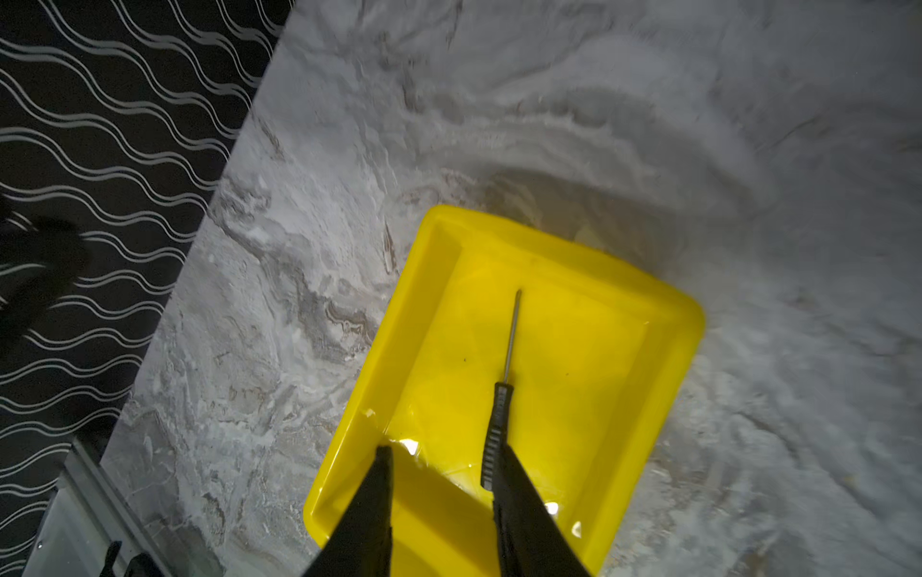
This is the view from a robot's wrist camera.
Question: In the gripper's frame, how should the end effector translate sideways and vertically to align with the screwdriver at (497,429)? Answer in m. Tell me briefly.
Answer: It's 0.037 m to the right and 0.125 m down.

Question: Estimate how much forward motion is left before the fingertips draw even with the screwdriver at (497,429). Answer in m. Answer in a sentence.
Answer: The forward offset of the screwdriver from the gripper's fingertips along the tool axis is 0.121 m.

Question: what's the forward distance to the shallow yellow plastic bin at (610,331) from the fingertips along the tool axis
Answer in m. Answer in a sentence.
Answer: Along the gripper's pointing direction, the shallow yellow plastic bin lies ahead of the fingertips by 0.149 m.

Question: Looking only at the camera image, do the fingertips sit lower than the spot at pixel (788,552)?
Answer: No.

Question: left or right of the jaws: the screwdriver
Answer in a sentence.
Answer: To line up with the screwdriver, the gripper must shift right.

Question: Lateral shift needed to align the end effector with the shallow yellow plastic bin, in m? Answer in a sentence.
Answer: The TCP must translate sideways to align with the shallow yellow plastic bin, by 0.124 m to the right.

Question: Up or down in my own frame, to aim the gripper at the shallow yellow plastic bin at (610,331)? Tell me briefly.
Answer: Go down.

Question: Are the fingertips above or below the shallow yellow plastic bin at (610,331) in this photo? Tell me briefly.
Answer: The fingertips appear below the shallow yellow plastic bin at (610,331) in the photo.

